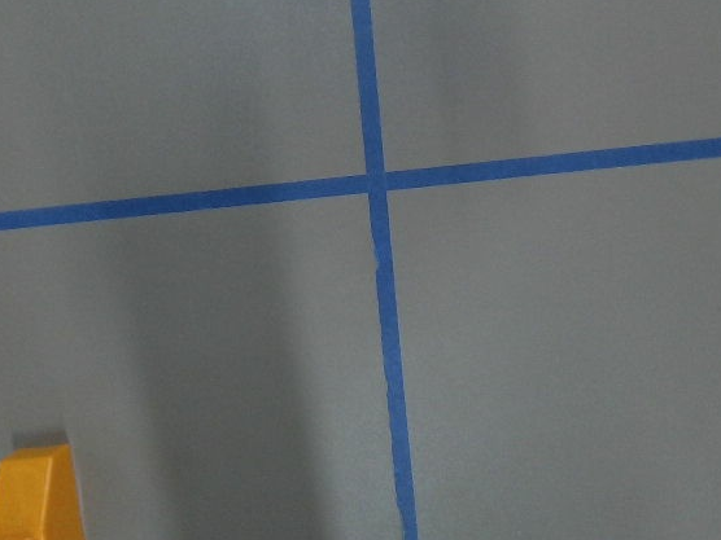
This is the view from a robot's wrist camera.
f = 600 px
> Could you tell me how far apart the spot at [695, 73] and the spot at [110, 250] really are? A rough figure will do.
13 inches
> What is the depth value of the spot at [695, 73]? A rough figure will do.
12 inches
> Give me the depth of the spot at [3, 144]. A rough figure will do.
13 inches
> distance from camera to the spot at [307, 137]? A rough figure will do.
12 inches
